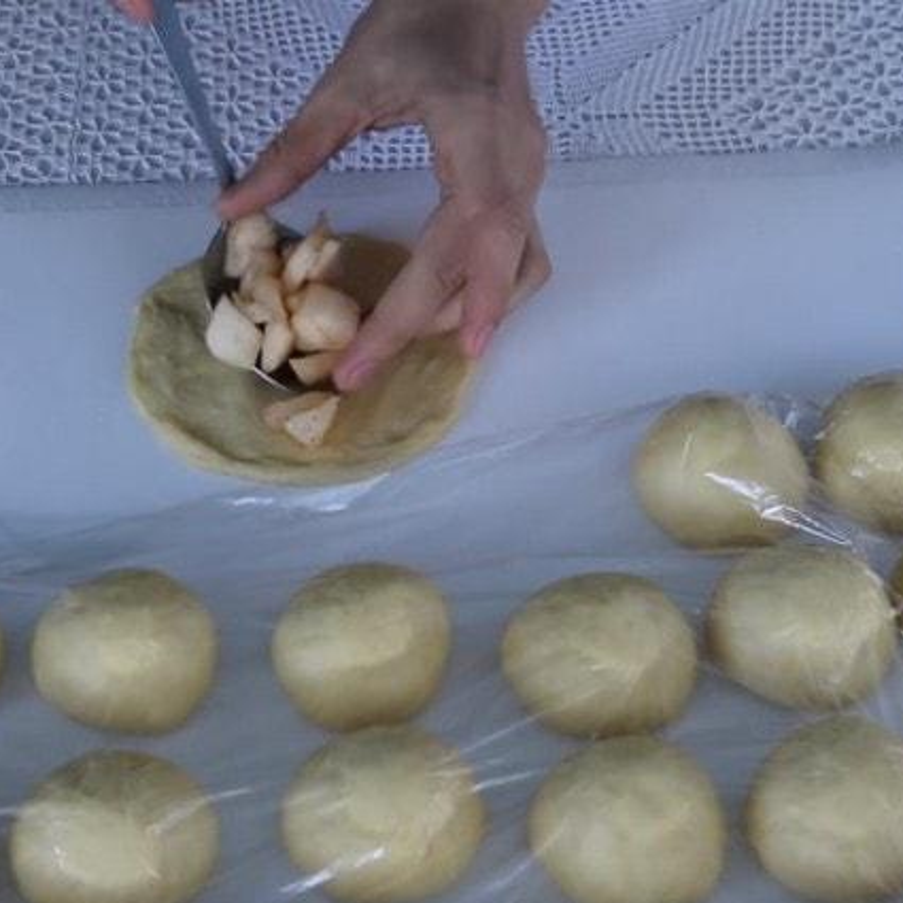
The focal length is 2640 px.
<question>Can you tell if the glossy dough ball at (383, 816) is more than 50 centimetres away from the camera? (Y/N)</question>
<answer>Y</answer>
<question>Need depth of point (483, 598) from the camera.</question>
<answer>roughly 81.4 centimetres</answer>
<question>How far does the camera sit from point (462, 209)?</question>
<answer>roughly 80.8 centimetres</answer>
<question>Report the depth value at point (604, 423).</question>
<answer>roughly 85.0 centimetres</answer>
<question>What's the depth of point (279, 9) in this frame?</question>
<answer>roughly 98.2 centimetres</answer>
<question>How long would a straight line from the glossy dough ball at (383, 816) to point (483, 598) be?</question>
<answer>roughly 9.2 centimetres</answer>
